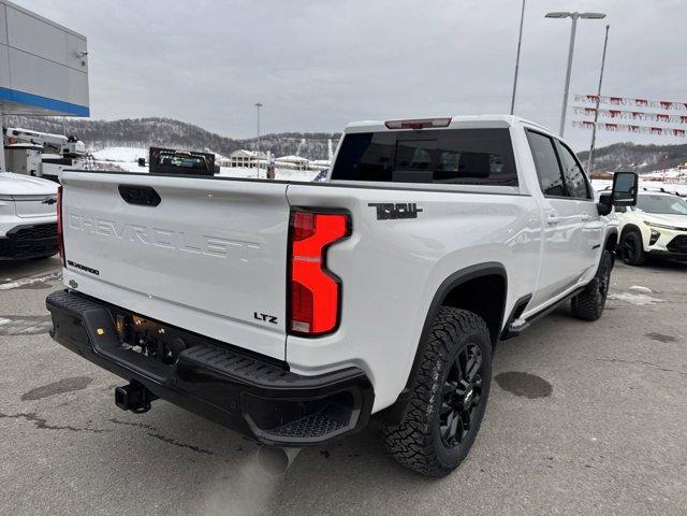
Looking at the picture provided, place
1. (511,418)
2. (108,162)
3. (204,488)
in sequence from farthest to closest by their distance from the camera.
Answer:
(108,162), (511,418), (204,488)

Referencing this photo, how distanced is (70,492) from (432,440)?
5.74ft

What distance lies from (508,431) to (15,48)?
761 inches

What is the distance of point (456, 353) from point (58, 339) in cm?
211

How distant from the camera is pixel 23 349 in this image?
409 centimetres

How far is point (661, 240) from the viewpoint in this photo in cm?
929

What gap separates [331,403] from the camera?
6.17 feet

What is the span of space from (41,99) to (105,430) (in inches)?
712

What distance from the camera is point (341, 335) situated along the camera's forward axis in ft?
5.83

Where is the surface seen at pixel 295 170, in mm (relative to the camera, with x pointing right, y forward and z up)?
(-7178, 73375, 13146)

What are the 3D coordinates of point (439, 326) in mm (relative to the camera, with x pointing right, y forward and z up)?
(464, 2357, -329)

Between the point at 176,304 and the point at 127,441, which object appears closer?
the point at 176,304

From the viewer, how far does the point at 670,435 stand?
10.0ft

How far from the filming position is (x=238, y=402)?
1763mm

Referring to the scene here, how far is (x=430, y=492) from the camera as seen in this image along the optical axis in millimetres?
2420

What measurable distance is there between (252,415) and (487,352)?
1.47m

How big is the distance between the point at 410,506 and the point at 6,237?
19.8ft

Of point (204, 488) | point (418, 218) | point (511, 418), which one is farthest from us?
point (511, 418)

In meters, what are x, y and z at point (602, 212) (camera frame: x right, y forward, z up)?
(2.43, 4.57, 0.43)

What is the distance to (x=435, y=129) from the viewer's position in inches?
141

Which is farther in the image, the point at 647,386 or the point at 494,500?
the point at 647,386

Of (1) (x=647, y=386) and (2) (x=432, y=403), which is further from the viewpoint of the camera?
(1) (x=647, y=386)

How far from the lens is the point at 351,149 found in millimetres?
4109
